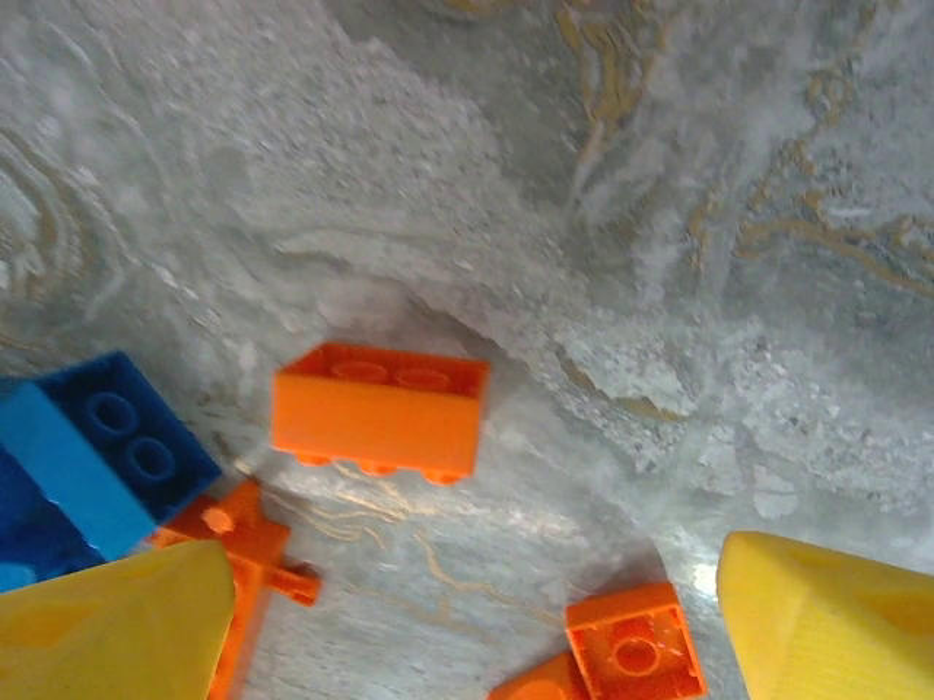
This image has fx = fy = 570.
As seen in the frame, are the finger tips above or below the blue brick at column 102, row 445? below
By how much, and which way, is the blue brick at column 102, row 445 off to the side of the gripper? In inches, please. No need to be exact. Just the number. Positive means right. -4
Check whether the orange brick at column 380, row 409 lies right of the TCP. no
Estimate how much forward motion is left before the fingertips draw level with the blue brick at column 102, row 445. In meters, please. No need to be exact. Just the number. 0.05
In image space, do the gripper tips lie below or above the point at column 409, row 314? below
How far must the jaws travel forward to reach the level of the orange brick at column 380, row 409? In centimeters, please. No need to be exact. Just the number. 4
